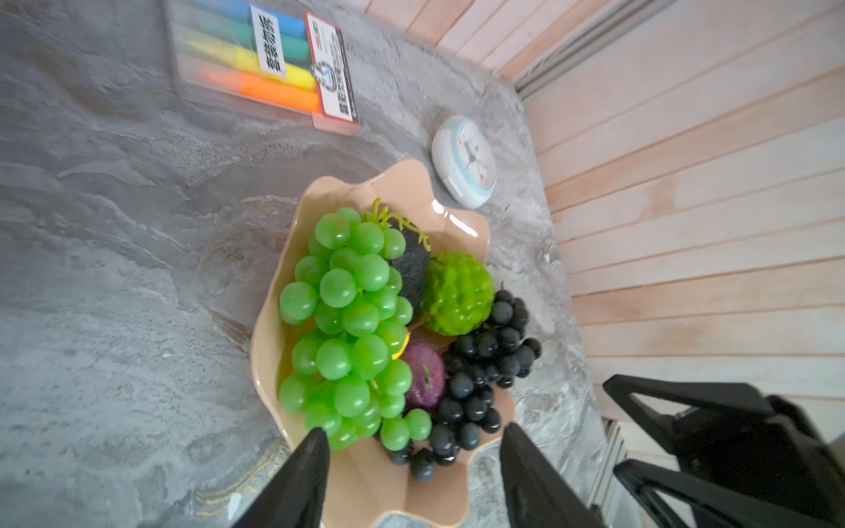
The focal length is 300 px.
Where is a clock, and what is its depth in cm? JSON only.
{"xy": [462, 155], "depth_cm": 37.0}
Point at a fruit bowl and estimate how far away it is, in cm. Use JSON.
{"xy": [374, 488], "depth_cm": 19.7}
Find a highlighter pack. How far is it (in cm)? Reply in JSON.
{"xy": [259, 61], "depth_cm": 21.8}
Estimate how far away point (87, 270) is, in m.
0.16
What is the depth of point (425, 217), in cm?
27.9
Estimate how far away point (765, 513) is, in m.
0.13
